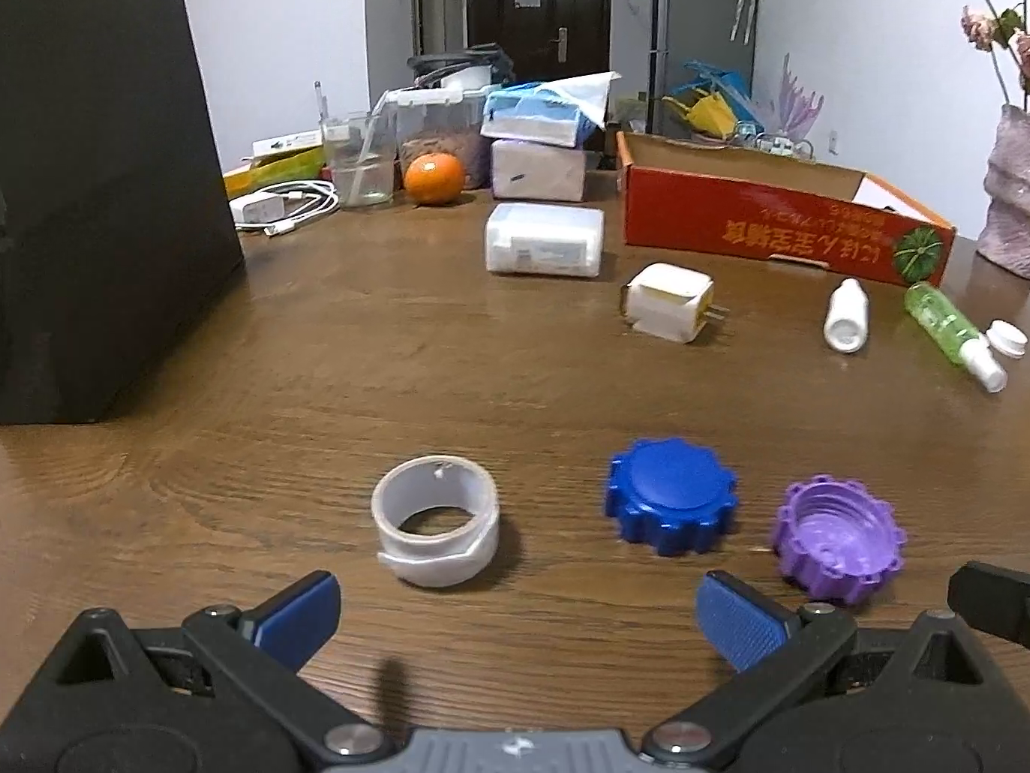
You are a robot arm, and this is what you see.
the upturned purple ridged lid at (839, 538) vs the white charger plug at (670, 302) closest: upturned purple ridged lid
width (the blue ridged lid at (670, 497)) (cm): 5
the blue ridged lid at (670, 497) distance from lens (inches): 8
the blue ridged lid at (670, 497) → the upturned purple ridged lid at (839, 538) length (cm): 8
